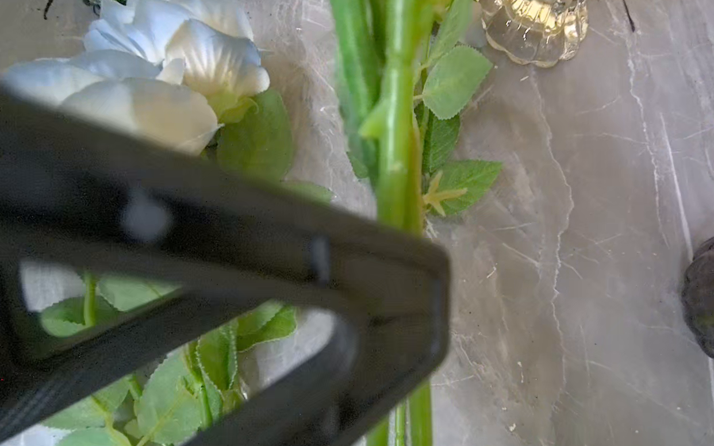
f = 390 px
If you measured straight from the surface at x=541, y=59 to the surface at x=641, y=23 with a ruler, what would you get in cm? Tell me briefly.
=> The distance is about 11.2 centimeters.
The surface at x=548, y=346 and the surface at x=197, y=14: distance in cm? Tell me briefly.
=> It's about 26.3 centimeters.
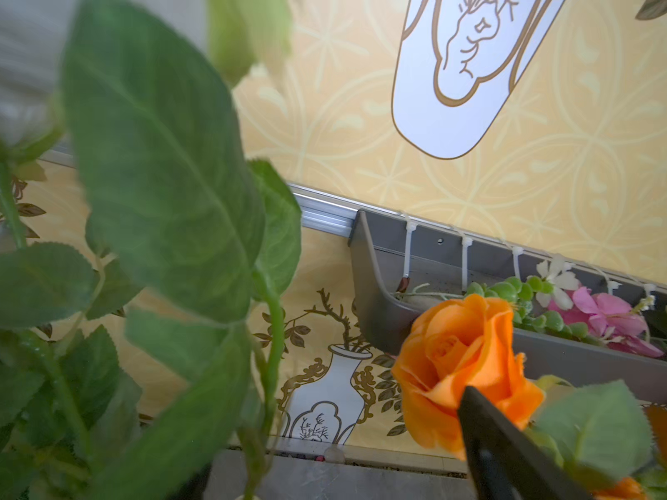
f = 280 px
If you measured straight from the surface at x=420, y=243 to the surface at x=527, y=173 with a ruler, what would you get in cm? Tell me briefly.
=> The distance is about 13.8 centimeters.
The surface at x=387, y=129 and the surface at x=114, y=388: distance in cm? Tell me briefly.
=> It's about 27.3 centimeters.
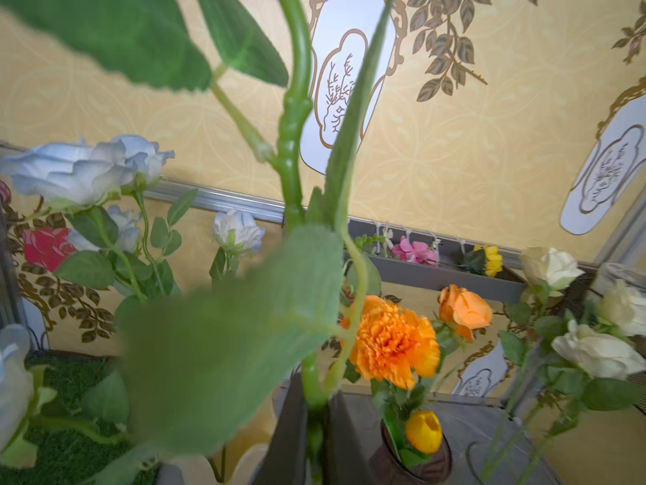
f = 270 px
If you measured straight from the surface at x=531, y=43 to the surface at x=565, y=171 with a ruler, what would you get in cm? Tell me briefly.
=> The distance is about 24.2 centimeters.
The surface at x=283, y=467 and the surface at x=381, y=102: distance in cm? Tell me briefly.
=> It's about 48.5 centimeters.
